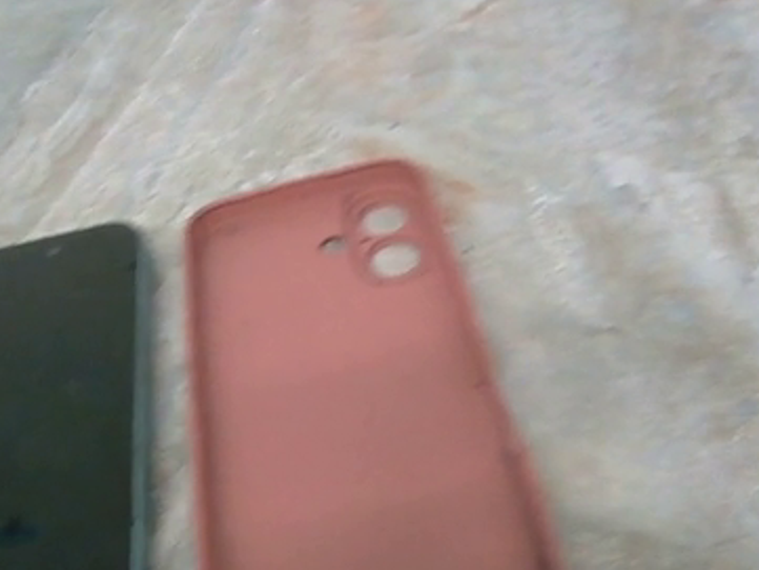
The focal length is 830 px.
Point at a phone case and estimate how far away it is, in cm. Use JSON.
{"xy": [379, 537], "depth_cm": 18.2}
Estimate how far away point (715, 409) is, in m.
0.19
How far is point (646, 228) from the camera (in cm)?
23.0
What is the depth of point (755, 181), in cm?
23.6
